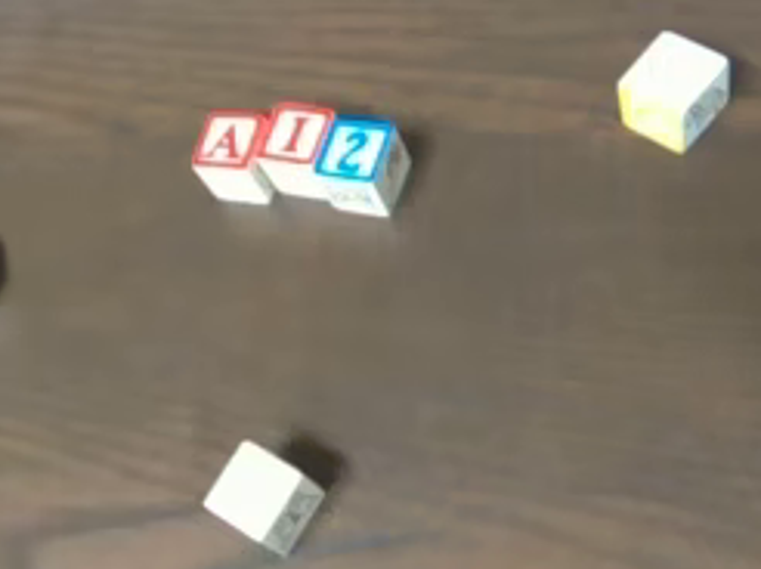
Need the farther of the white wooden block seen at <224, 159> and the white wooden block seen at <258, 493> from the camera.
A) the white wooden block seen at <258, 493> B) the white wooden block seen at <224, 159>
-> B
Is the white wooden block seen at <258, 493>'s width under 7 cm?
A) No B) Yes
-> B
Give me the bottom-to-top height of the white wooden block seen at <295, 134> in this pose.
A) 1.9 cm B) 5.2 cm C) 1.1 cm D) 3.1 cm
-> D
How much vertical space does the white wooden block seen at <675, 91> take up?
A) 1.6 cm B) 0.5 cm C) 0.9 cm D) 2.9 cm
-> D
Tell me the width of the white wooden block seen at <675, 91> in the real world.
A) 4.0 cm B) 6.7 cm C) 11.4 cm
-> A
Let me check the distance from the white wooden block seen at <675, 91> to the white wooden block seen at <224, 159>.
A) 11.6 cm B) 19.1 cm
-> B
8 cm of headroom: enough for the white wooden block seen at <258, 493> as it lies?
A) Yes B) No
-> A
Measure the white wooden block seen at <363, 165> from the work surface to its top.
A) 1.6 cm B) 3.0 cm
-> B
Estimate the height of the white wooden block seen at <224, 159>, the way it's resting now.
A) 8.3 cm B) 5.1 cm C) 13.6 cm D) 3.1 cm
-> D
